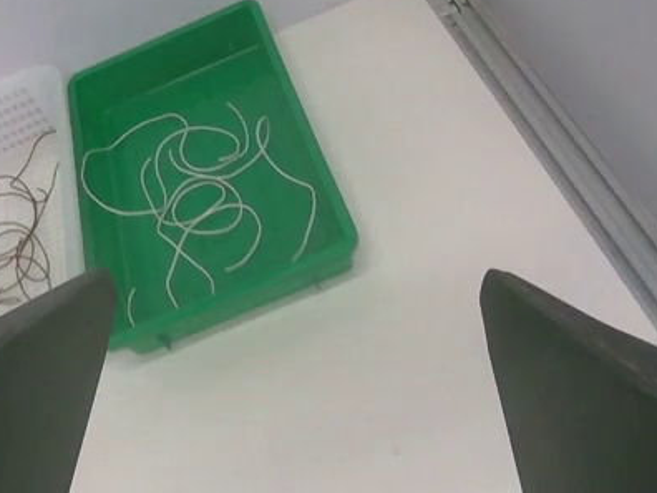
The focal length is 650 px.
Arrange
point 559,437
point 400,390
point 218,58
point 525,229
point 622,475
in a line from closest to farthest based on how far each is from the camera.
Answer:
point 622,475 → point 559,437 → point 400,390 → point 525,229 → point 218,58

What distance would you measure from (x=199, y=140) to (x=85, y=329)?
621 mm

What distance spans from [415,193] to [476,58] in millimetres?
209

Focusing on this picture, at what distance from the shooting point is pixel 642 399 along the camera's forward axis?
0.082 m

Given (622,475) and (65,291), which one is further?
(65,291)

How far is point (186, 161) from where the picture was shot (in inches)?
28.12

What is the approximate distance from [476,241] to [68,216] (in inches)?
14.64

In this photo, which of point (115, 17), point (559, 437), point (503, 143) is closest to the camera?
point (559, 437)

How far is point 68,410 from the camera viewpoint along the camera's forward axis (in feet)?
0.401

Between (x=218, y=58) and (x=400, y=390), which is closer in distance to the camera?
(x=400, y=390)

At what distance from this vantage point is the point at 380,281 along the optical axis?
0.591 meters

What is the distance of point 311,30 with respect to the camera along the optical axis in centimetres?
78.4

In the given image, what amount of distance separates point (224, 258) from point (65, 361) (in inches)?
20.51

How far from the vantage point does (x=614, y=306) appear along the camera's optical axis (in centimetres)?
53.1

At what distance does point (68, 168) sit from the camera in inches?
24.20

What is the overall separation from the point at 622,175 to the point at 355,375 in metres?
0.315

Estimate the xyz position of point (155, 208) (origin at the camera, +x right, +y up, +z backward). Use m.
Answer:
(-0.188, 0.041, -0.690)

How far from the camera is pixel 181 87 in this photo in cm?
78.0

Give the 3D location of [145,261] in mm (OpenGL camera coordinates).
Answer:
(-189, -15, -659)

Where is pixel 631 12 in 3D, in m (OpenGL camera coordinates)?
(0.234, 0.181, -0.499)

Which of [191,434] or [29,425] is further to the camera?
[191,434]

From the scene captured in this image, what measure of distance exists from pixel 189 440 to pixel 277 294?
0.146 metres

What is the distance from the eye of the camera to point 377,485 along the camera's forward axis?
50.4 centimetres
